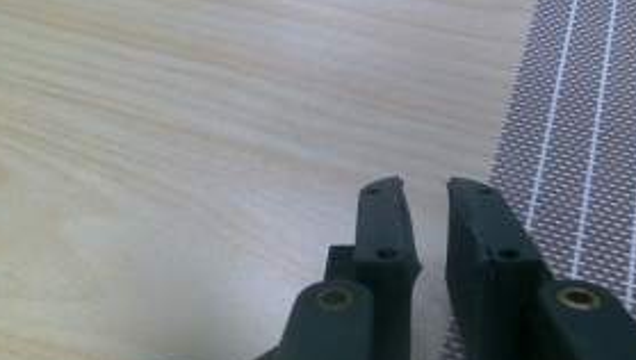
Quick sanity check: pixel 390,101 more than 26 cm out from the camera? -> No.
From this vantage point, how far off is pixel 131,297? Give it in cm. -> 13.1
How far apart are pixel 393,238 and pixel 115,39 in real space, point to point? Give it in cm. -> 14.9
